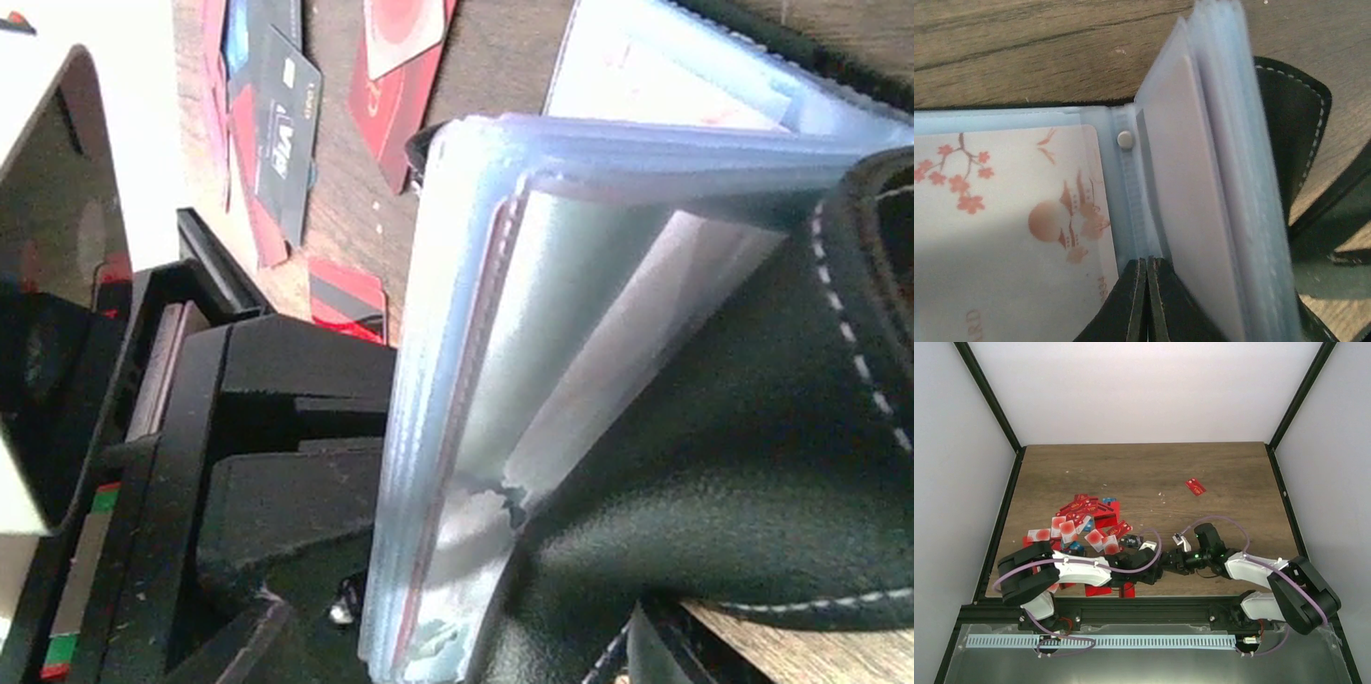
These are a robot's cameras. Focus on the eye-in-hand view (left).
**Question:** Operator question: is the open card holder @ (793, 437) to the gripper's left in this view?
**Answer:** No

